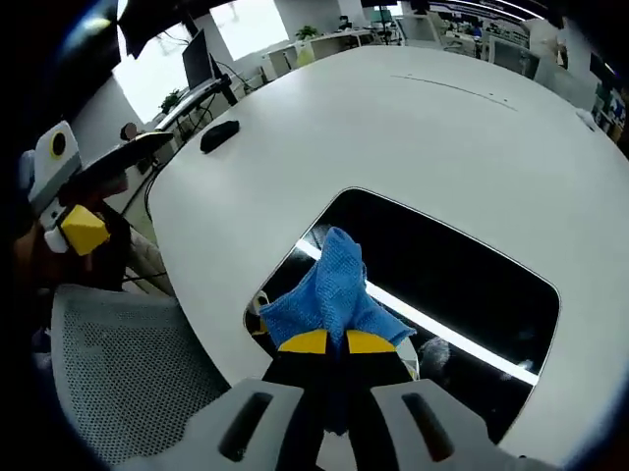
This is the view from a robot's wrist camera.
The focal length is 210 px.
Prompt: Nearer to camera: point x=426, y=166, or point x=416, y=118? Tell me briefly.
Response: Between point x=426, y=166 and point x=416, y=118, the one that comes first in depth is point x=426, y=166.

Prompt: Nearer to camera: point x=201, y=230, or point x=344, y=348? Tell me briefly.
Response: Between point x=201, y=230 and point x=344, y=348, the one that comes first in depth is point x=344, y=348.

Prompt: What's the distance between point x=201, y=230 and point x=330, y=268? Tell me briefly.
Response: The vector from point x=201, y=230 to point x=330, y=268 has a length of 0.200 m.

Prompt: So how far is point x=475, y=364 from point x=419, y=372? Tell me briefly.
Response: The Euclidean distance from point x=475, y=364 to point x=419, y=372 measures 0.040 m.

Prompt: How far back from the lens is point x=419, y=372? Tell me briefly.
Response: The camera sees point x=419, y=372 at a depth of 0.099 m.

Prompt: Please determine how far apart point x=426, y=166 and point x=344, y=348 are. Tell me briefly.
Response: The distance separating point x=426, y=166 and point x=344, y=348 is roughly 0.188 m.

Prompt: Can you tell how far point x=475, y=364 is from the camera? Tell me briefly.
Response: Point x=475, y=364 sits 0.088 m from the camera.

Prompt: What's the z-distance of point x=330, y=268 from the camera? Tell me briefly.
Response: Measured from the camera, point x=330, y=268 is 0.113 m away.

